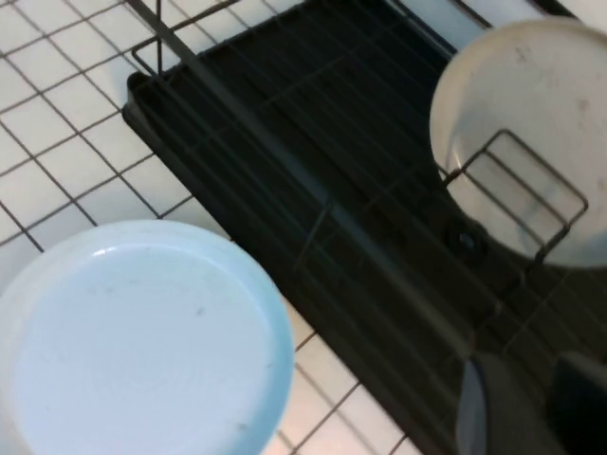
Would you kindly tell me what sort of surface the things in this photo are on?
They are on a white surface that looks tiled.

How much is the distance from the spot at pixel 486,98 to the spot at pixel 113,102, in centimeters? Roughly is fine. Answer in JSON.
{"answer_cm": 30}

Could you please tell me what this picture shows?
It shows a black wire rack with a dark tray and a whitish plate in it, next to a pale blue plate on a white gridded surface.

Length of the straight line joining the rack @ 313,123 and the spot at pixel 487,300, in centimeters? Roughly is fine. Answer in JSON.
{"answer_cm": 22}

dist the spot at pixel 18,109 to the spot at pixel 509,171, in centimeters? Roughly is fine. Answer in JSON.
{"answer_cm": 39}

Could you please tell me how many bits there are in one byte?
There are eight bits in one byte.

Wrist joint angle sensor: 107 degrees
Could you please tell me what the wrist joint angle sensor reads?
The wrist joint angle sensor reads 107 degrees.

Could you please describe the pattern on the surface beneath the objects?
It has a grid of thin dark lines forming small squares.

